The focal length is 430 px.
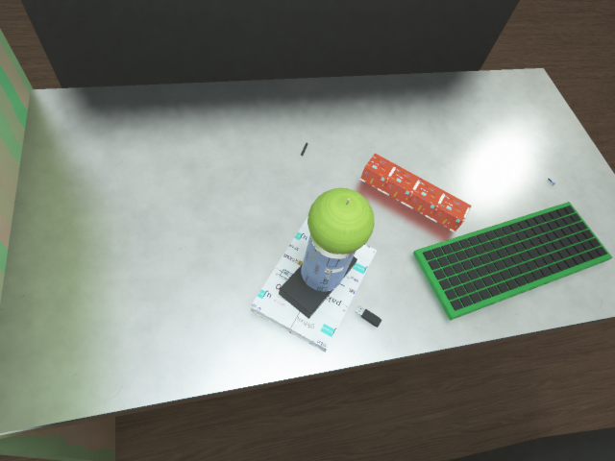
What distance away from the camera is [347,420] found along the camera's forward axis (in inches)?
48.00

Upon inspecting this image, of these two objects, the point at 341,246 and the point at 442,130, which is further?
the point at 442,130

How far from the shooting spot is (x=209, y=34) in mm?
1046

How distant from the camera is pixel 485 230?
78.7cm

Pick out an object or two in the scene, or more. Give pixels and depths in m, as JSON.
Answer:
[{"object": "box", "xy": [415, 192], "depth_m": 0.777}, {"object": "USB stick", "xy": [368, 316], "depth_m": 0.679}, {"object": "keyboard", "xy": [509, 258], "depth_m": 0.759}]

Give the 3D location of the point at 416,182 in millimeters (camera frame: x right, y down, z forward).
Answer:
(200, -87, 789)

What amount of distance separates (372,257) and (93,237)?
459 millimetres

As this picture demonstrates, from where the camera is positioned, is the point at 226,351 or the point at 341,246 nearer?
the point at 341,246

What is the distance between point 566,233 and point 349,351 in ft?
1.570

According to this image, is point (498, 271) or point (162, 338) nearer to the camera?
point (162, 338)

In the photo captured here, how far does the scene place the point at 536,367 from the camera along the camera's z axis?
1368 mm

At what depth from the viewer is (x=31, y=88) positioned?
83.9 cm

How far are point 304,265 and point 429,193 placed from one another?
0.296m

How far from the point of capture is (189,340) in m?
0.636

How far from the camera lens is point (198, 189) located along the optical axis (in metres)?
0.769

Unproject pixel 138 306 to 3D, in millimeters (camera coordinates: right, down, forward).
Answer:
(-256, 116, 651)

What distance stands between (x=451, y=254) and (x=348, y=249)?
31.7cm

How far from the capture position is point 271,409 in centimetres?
120.8
